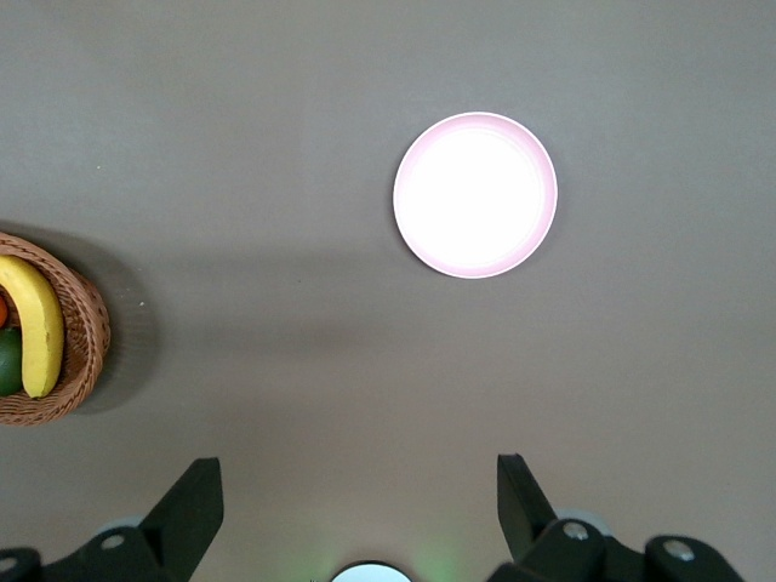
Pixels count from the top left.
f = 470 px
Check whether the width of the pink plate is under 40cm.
Yes.
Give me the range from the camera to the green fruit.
Approximately 58.6cm.
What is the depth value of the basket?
The basket sits about 55.9cm away.
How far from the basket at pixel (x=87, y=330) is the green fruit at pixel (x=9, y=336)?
Roughly 12.1cm.
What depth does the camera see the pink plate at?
Roughly 57.8cm.
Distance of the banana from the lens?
About 57.0cm from the camera.
